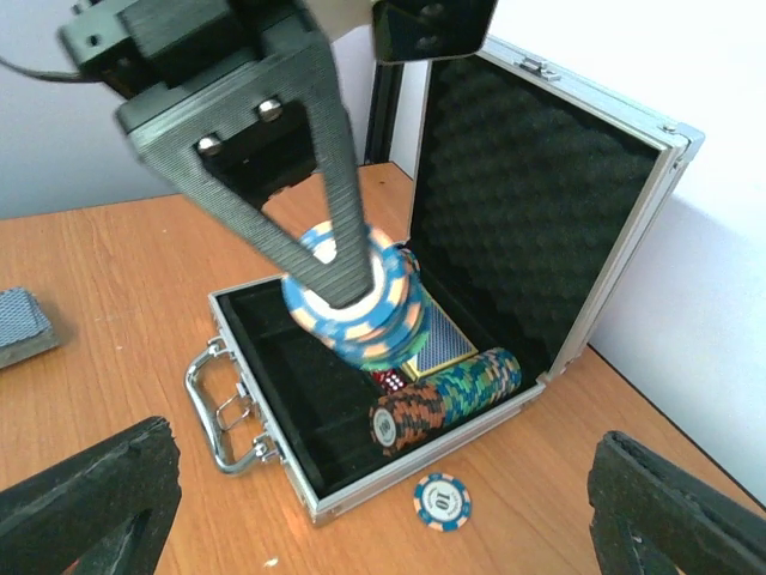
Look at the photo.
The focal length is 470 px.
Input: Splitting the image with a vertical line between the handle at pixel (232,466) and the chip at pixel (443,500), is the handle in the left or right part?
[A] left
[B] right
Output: [A] left
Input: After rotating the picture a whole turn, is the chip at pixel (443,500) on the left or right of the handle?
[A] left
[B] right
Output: [B] right
